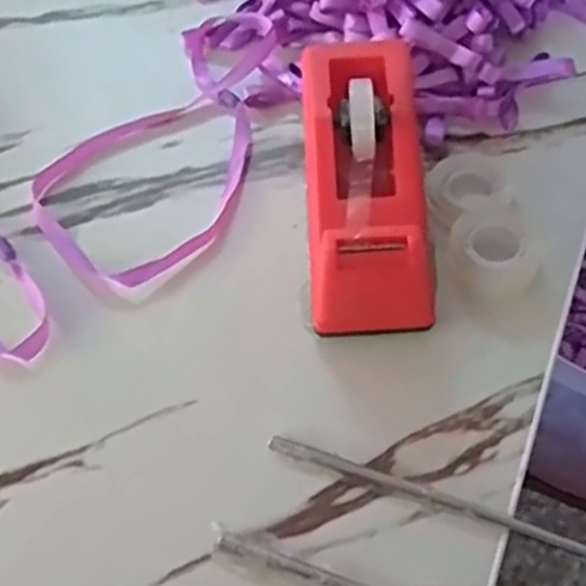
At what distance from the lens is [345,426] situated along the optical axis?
38.8 cm

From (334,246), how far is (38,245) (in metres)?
0.188

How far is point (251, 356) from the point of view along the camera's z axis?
415 millimetres

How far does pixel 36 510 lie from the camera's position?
0.379 m

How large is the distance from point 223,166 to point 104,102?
0.095 m

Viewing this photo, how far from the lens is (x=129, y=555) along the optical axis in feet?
1.191

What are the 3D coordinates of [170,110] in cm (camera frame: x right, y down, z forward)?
(-7.6, -11.4, 51.7)

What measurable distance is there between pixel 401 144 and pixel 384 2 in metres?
0.147

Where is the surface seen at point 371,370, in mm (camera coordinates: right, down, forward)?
(39, 38, 408)

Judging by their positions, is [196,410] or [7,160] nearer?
[196,410]

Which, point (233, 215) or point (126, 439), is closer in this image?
point (126, 439)

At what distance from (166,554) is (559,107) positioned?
34.8 centimetres

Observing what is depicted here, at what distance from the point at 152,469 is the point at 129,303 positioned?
0.095 m

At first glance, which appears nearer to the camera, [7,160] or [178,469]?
[178,469]

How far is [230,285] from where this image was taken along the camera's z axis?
0.445 metres

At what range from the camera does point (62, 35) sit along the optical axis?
0.582 meters

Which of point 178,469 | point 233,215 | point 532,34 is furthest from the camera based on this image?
point 532,34

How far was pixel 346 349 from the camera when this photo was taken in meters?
0.415

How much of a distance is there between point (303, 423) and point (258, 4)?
30.7cm

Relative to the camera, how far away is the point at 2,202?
487 millimetres

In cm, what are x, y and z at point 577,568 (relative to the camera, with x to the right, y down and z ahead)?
(37.2, 36.1, 105.9)

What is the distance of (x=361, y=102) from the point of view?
39.9 cm

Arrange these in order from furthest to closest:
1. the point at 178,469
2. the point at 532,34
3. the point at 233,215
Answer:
the point at 532,34 > the point at 233,215 > the point at 178,469
